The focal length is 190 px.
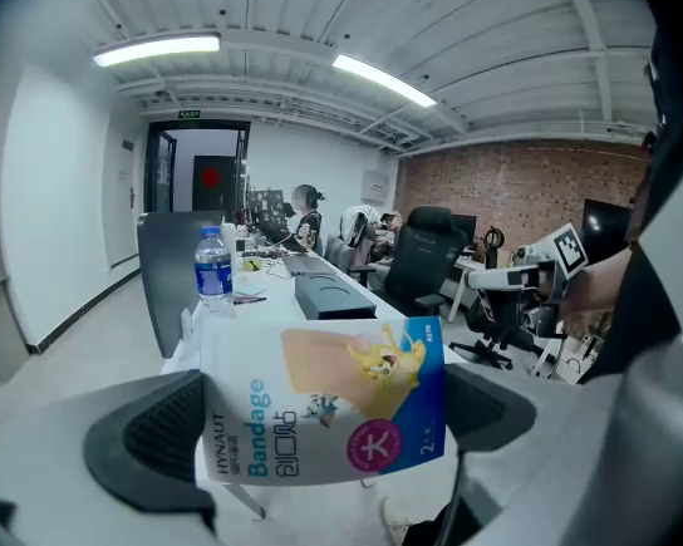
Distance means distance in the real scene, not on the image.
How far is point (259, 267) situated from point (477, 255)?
10.053 feet

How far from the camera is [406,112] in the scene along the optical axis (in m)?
2.521

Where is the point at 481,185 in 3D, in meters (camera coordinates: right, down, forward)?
(2.175, -1.375, 2.461)

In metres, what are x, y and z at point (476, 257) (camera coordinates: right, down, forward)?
(2.083, -0.248, 2.611)

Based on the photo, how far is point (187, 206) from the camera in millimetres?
2739

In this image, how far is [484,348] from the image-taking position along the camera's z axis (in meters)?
1.425

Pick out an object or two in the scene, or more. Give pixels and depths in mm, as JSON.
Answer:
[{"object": "small bandage package", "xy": [324, 402], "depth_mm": 67}]

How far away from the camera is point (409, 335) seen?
84mm

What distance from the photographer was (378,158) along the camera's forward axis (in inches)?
151.17

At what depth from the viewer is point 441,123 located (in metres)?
2.616

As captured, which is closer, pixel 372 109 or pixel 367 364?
pixel 367 364

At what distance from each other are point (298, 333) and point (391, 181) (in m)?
4.786

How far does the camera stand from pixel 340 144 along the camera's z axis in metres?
3.378

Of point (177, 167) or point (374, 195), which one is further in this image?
point (374, 195)

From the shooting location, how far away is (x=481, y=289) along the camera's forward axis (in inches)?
9.35

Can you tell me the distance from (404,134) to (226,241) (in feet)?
13.448

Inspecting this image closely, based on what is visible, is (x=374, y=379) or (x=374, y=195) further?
(x=374, y=195)

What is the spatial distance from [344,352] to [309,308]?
1.258ft
